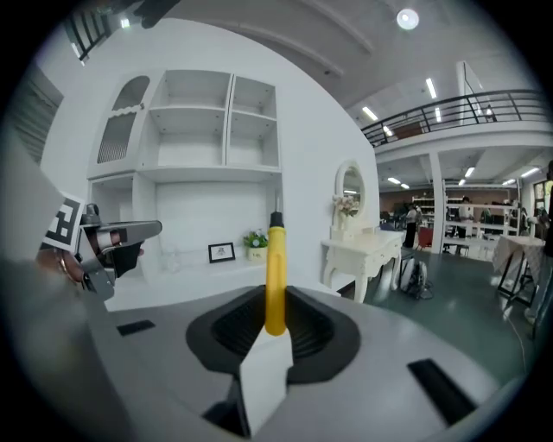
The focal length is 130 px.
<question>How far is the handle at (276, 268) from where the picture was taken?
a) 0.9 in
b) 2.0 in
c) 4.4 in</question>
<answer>c)</answer>
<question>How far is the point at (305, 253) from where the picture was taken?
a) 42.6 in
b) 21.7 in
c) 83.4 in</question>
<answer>a)</answer>
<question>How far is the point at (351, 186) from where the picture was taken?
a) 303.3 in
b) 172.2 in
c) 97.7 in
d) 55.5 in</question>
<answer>d)</answer>
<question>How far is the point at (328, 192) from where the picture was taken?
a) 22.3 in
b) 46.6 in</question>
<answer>b)</answer>
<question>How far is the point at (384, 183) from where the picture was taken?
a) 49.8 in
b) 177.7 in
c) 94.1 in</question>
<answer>b)</answer>
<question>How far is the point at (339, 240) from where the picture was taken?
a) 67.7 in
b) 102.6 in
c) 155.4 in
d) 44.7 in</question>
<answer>d)</answer>
